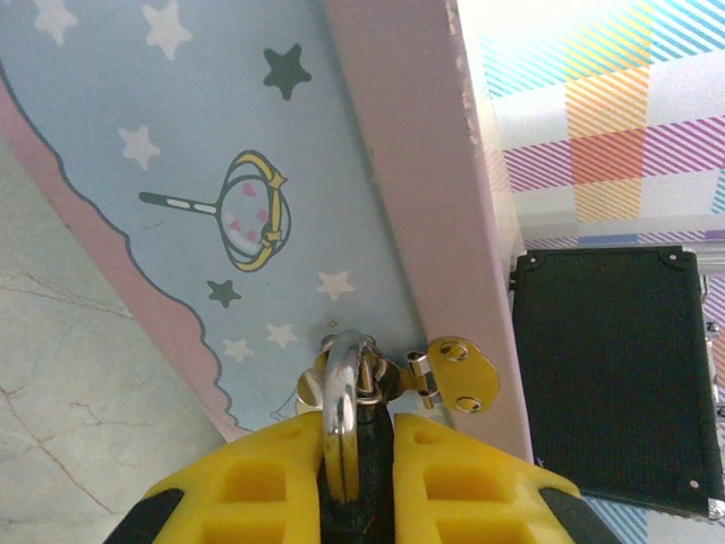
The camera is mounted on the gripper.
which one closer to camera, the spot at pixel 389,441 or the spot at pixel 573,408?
spot at pixel 389,441
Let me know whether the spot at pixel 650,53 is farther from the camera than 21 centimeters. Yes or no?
Yes.
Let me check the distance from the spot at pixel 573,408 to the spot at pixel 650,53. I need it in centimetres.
40.1
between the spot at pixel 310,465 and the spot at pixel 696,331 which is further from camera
spot at pixel 696,331
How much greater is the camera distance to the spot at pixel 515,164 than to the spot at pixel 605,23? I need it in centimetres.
19.0
